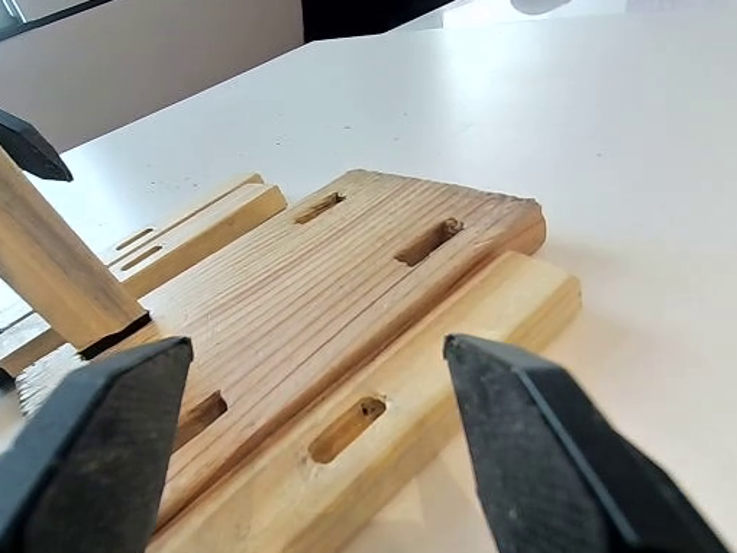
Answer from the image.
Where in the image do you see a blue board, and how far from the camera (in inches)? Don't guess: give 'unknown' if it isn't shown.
unknown
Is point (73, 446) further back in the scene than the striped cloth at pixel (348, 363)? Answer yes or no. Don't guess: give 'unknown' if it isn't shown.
unknown
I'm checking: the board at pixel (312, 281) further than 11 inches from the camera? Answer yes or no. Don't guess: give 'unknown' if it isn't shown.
no
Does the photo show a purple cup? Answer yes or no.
no
